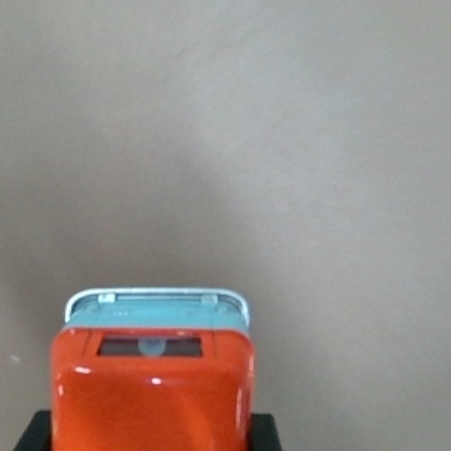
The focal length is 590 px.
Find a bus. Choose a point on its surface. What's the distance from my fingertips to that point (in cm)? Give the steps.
Where the fingertips would meet: at (157, 447), depth ≈ 16.4 cm
Bus: at (151, 363), depth ≈ 12.7 cm
Forward = object depth - fingertip depth = 12.7 - 16.4 = -3.7 cm
Right of the fingertips ≈ 0.1 cm
Down from the fingertips ≈ -3.2 cm
Straight-line distance = sqrt(forward^2 + right^2 + down^2) = sqrt((-3.7)^2 + 0.1^2 + (-3.2)^2) = 4.9 cm
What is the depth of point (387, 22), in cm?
25.4
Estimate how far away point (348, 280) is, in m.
0.27
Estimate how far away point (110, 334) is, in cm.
13.7
